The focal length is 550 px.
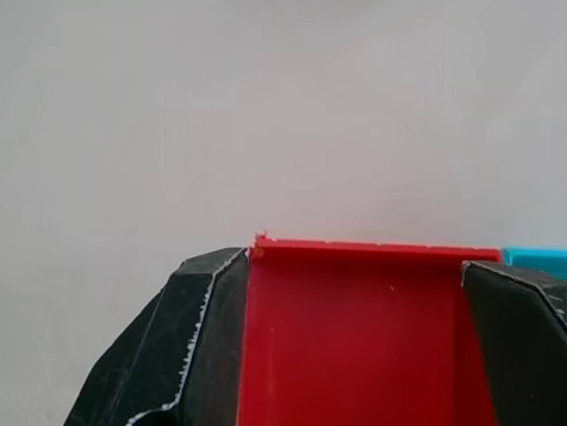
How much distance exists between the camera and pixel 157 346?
0.067 m

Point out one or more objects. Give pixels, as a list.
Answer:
- red tray [361, 373]

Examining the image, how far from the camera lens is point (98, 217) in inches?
6.94

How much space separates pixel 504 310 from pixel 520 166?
0.121 m

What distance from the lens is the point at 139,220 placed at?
0.581 feet

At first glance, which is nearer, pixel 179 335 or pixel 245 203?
pixel 179 335

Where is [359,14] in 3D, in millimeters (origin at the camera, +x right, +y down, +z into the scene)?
(27, -70, 196)

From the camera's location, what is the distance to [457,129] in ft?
0.627

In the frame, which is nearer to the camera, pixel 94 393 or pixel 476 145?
pixel 94 393

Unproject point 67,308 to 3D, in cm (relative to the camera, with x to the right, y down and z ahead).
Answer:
(-6.5, 2.9, 17.0)

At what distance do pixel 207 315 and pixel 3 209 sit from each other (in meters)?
0.129

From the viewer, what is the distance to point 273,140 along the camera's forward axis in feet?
0.607

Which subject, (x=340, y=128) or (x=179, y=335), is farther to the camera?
(x=340, y=128)

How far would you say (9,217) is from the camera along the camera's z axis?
17.4 centimetres

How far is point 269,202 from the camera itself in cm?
18.0

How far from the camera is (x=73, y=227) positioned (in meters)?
0.175

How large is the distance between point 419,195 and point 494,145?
0.034m

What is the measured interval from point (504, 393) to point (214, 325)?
47 mm
